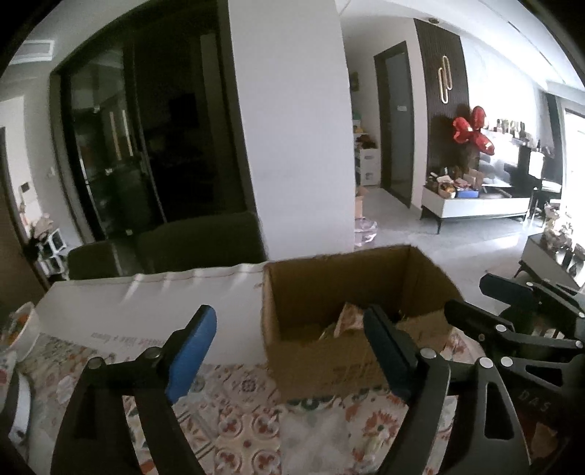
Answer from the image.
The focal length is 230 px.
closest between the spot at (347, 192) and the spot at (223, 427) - the spot at (223, 427)
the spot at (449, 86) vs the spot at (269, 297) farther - the spot at (449, 86)
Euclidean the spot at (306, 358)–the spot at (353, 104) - 4.38 m
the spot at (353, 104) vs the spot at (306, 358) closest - the spot at (306, 358)
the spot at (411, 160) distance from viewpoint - 2.29 m
